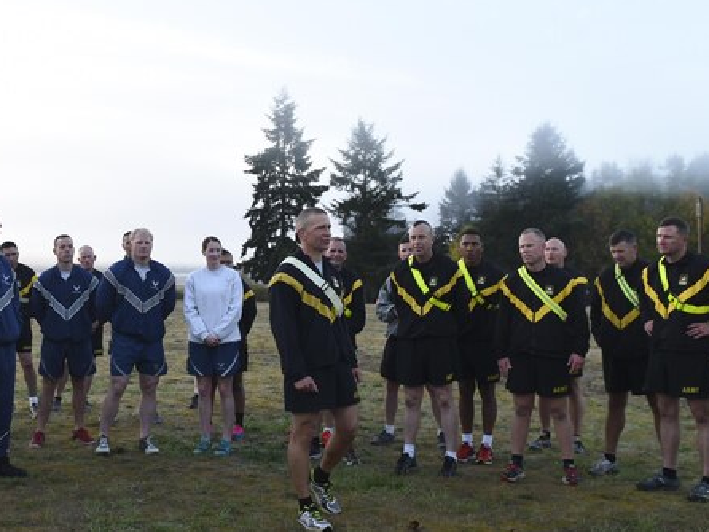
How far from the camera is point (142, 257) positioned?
9.27 m

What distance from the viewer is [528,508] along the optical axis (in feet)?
24.7

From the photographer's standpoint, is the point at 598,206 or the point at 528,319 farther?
the point at 598,206

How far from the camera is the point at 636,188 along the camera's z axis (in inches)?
2943

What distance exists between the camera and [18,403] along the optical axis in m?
12.5

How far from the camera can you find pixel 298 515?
22.6 feet

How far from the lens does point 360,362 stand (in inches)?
745

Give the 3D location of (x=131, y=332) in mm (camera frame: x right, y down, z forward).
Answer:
(-2322, 696, 9211)

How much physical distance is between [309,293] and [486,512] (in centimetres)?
228

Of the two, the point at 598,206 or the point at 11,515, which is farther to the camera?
the point at 598,206

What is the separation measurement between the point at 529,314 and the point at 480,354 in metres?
1.16

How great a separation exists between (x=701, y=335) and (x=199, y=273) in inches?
188

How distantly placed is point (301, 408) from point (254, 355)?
1310 cm

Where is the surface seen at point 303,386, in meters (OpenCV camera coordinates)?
(-0.37, 0.85, 6.43)

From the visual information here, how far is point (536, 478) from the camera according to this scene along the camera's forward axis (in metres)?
8.82

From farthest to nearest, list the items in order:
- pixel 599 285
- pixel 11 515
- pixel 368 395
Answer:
pixel 368 395, pixel 599 285, pixel 11 515

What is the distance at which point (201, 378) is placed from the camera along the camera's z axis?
9.46m

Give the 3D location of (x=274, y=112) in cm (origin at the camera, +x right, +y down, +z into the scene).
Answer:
(-487, -935, 5455)

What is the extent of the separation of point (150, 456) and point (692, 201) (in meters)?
66.8

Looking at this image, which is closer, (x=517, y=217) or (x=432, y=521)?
(x=432, y=521)

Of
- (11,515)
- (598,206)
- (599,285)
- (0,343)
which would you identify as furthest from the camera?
(598,206)

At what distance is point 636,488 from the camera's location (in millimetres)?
8509

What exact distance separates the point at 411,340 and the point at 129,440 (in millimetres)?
3599
